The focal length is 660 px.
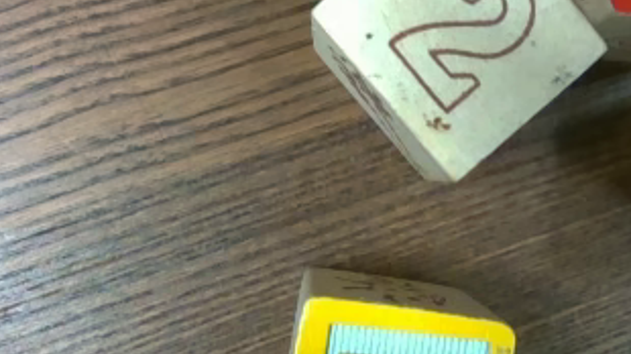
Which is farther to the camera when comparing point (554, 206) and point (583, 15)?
point (554, 206)

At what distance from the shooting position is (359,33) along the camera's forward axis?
8.8 cm

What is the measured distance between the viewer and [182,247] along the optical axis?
11.8cm

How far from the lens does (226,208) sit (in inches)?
4.66

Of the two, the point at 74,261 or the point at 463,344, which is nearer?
the point at 463,344

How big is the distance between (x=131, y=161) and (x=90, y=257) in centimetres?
1.8

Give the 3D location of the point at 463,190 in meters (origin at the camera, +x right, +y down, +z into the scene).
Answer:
(0.027, 0.002, 0.118)

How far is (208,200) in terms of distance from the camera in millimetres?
118

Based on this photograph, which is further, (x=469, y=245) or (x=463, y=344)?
(x=469, y=245)

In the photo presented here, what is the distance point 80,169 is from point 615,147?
9.6 centimetres

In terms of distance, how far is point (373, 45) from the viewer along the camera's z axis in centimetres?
8.8

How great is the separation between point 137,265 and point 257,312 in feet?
0.073

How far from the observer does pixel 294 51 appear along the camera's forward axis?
0.119m

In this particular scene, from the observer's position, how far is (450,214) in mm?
118

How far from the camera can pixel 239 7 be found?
119 mm

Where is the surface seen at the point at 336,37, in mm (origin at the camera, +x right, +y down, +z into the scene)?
(3, -18, 89)

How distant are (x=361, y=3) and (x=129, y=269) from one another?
6.2cm

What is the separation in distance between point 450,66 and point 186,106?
0.051 m

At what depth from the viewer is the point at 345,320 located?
0.289 ft

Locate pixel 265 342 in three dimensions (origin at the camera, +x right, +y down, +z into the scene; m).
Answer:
(-0.009, 0.029, 0.118)
